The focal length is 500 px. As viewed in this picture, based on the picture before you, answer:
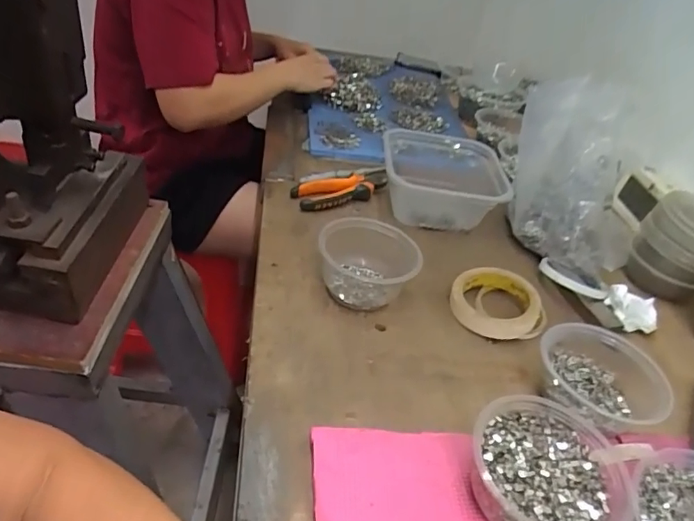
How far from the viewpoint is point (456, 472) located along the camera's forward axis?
1.394ft

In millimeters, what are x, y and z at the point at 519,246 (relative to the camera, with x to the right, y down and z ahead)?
(241, -20, 716)

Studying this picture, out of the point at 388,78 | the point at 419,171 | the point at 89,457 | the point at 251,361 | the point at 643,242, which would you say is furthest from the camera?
the point at 388,78

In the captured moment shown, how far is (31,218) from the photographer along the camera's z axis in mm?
491

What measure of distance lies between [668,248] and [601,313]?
12.6cm

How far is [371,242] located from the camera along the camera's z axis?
1.945ft

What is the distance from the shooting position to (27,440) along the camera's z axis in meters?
0.32

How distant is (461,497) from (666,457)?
165 mm

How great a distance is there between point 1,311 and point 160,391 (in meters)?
0.56

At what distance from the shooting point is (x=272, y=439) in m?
0.43

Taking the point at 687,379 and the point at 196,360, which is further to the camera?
the point at 196,360

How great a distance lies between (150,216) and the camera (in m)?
0.70

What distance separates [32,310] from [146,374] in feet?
2.31

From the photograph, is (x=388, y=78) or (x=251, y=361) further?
(x=388, y=78)

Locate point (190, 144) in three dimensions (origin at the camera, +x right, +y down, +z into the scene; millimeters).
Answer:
(-301, -222, 958)

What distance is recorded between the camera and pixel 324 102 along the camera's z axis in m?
0.96

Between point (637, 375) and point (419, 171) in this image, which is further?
point (419, 171)

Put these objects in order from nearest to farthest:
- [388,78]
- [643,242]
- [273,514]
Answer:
[273,514] < [643,242] < [388,78]

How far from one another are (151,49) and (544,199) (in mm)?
710

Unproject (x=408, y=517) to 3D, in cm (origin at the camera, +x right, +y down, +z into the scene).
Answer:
(4.6, 19.6, 38.6)

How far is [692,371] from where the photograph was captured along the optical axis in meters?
0.60

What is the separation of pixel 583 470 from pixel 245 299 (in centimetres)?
102.2

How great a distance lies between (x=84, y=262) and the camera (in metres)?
0.57
